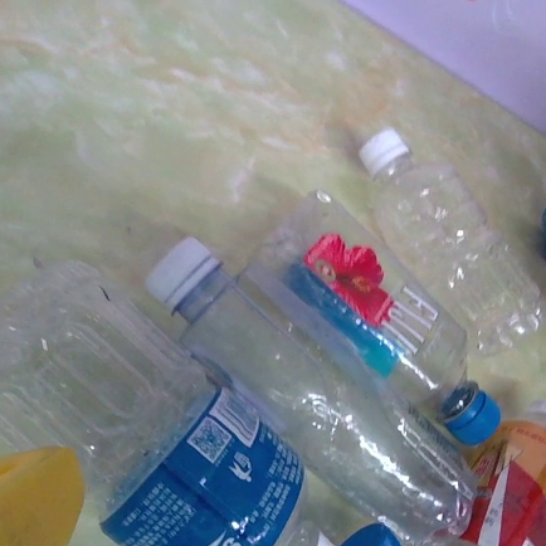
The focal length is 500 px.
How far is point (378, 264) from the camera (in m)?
0.262
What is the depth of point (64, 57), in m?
0.270
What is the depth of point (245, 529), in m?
0.159
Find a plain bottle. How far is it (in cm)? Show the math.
Pixel: (429, 219)
Edges: (372, 138), (515, 339)
Size in pixels = sqrt((515 - 372)**2 + (339 - 138)**2) = 247 px
Actual size ~ 15.8 cm
Depth = focal length * actual size / size in pixels = 500 * 15.8 / 247 = 32.0 cm
